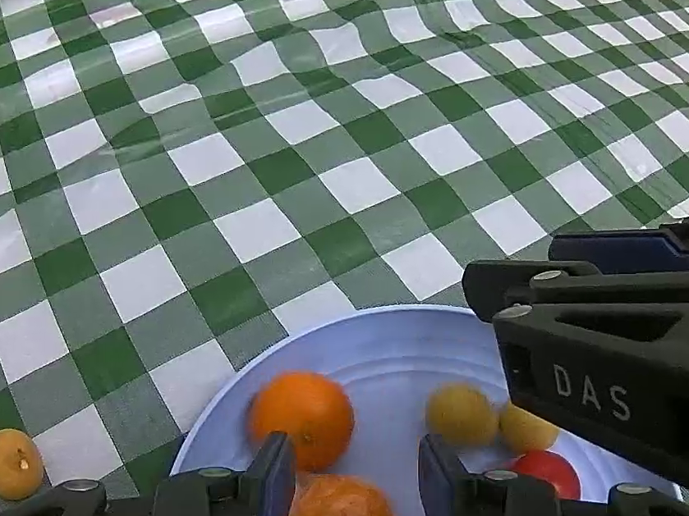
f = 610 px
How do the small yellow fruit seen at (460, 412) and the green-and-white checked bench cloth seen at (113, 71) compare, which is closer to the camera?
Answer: the small yellow fruit
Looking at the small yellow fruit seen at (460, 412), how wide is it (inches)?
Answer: 1.2 in
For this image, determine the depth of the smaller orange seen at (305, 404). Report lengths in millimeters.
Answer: 218 mm
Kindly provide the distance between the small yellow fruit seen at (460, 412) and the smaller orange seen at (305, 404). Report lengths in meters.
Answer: 0.064 m
